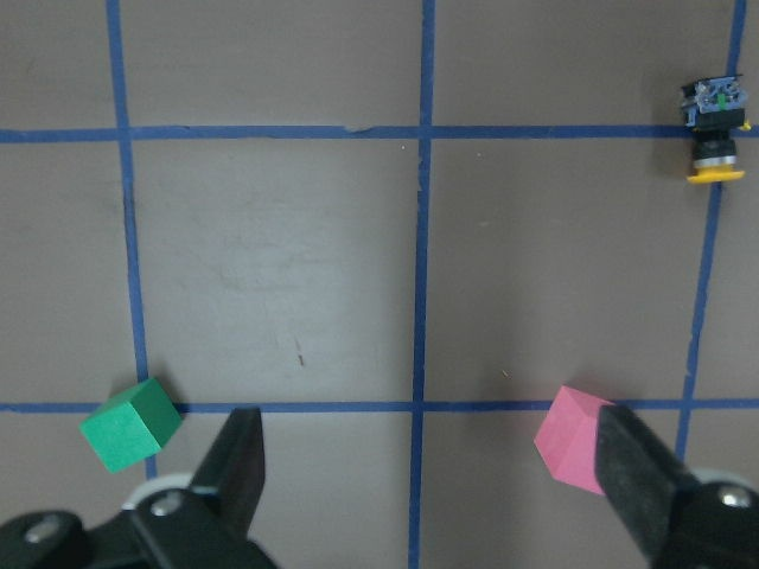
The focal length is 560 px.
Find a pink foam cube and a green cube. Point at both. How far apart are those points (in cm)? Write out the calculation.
Pink foam cube: pixel (565, 439), depth ≈ 44.6 cm
Green cube: pixel (131, 427), depth ≈ 43.6 cm
Gap in the image plane ≈ 34.5 cm
Depth gap = 44.6 - 43.6 = 1.0 cm
Straight-line distance = √(gap in the image plane² + depth gap²) = √(34.5² + 1.0²) = 34.5 cm
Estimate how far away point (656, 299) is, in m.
0.473
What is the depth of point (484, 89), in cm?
43.5
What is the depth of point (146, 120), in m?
0.437
